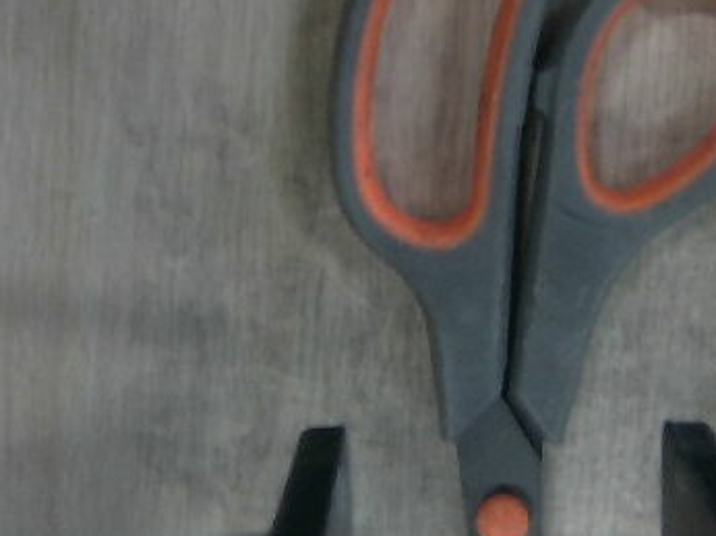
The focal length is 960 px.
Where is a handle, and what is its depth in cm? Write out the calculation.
Position in the image: (454, 259)
Opposite edges: (333, 121), (517, 148)
Apparent size = sqrt((517 - 333)^2 + (148 - 121)^2) = 186 px
Physical size: about 3.2 cm
Distance from the camera = focal length * physical size / apparent size = 960 * 3.2 / 186 = 16.5 cm
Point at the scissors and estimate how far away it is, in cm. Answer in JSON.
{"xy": [508, 301], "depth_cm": 17.3}
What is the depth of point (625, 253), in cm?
17.0
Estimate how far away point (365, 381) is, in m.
0.18
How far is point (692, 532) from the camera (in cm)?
12.8
